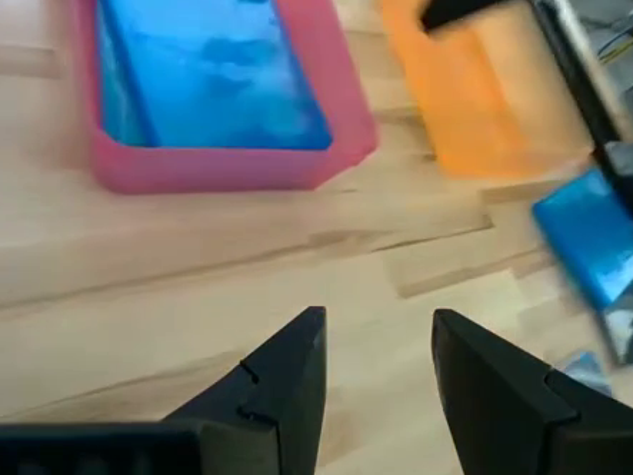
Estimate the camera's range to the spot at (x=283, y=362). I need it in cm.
7.6

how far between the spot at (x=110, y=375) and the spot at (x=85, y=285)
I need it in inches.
2.1

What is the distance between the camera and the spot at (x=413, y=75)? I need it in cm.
49.3

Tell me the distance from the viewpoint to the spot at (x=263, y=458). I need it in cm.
5.1

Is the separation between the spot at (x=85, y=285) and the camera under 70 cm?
yes

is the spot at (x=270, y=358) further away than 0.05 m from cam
yes

